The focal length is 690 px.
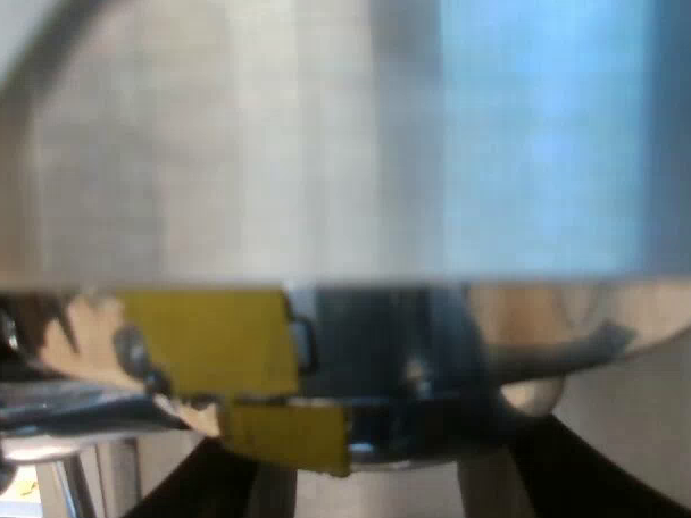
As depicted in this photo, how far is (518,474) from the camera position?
0.257ft

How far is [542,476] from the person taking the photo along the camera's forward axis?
3.00 inches

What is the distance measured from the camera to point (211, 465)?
0.263 feet

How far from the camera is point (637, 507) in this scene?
7.0cm

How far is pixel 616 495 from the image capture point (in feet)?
0.234
